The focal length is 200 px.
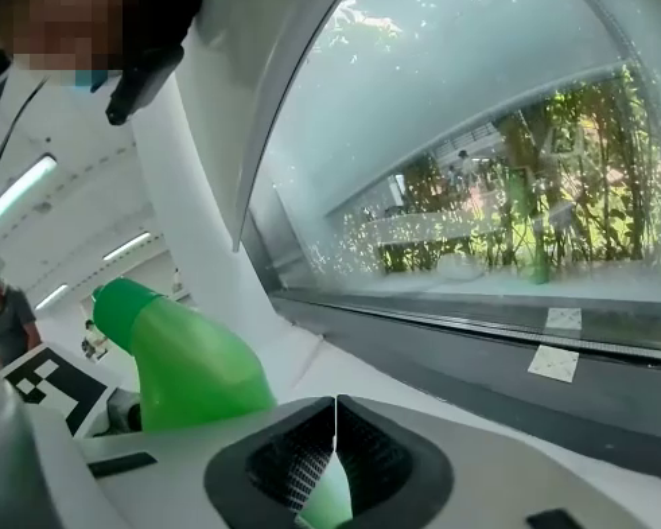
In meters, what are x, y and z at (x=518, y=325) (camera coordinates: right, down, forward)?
(0.223, 0.064, 0.179)

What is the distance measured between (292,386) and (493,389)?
0.341 m

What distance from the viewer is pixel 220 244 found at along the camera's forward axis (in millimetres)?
638

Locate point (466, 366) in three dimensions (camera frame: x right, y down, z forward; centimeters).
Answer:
(14.3, 10.3, 17.0)

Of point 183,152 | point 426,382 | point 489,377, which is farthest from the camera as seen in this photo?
point 183,152

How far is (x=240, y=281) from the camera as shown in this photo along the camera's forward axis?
65.7 centimetres

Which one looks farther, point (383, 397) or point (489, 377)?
point (383, 397)

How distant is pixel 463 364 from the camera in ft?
0.577

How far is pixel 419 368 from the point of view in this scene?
0.213m

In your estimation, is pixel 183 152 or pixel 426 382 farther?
pixel 183 152

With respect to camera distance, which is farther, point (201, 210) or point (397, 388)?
point (201, 210)

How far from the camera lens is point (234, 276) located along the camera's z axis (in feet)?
2.138

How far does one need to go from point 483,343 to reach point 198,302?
75.4 cm

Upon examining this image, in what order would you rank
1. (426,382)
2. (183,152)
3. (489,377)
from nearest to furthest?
(489,377)
(426,382)
(183,152)

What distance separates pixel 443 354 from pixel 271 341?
60.1 centimetres

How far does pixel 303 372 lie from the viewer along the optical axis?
0.387m

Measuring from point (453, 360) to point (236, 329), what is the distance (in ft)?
2.175

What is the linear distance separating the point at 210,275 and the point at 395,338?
61.1cm

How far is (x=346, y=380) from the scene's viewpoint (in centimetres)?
30.8

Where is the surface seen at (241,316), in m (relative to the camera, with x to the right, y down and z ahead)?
(-0.310, 0.177, 0.654)

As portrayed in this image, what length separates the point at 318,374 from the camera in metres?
0.357

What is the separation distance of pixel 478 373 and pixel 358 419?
0.530ft

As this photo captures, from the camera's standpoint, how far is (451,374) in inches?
6.76
